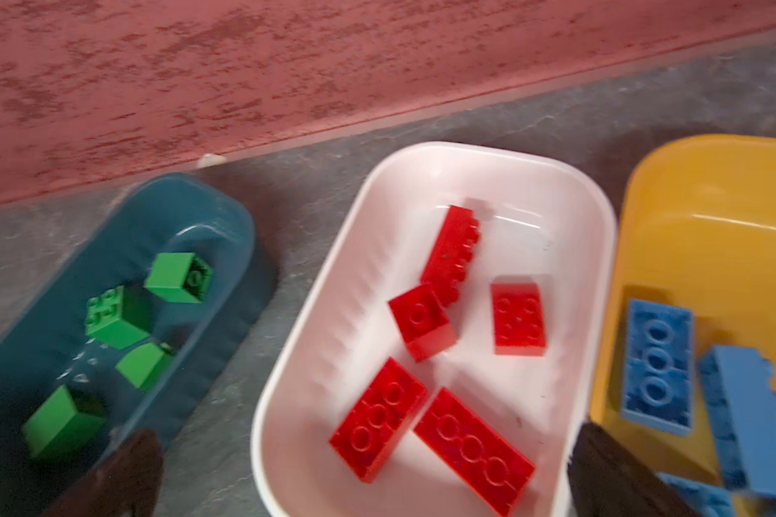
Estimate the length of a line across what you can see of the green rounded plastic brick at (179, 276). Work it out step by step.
Physical size ≈ 5.1 cm
Opposite edges: (153, 264), (207, 290)
Size in pixels = √((207 − 153)² + (290 − 264)²) = 60 px
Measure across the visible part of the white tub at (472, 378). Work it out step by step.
Physical size ≈ 16.7 cm
Opposite edges: (285, 344), (588, 400)
Size in pixels = √((588 − 285)² + (400 − 344)²) = 308 px
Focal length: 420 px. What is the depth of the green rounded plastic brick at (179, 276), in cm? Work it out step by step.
Depth = focal length × physical size / size in pixels = 420 × 5.1 / 60 = 35.7 cm
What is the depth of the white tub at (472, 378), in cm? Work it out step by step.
Depth = focal length × physical size / size in pixels = 420 × 16.7 / 308 = 22.8 cm
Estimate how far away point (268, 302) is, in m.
0.360
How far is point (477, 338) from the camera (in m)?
0.293
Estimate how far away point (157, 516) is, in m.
0.296
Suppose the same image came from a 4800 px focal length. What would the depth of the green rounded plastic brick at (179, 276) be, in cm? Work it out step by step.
Depth = focal length × physical size / size in pixels = 4800 × 5.1 / 60 = 408.0 cm
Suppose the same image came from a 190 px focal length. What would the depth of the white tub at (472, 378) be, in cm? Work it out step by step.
Depth = focal length × physical size / size in pixels = 190 × 16.7 / 308 = 10.3 cm
